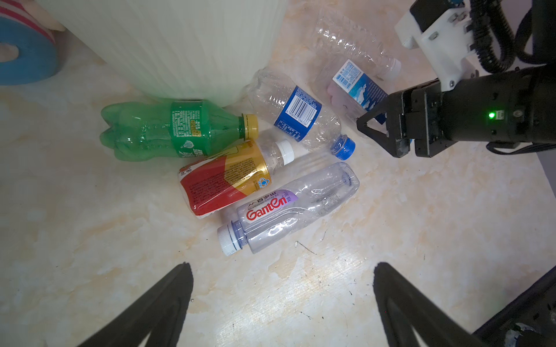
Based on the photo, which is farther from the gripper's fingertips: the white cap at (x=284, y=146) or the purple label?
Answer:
the white cap
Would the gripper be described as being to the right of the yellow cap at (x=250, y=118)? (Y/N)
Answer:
Y
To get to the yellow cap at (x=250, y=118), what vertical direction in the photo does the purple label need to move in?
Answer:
up
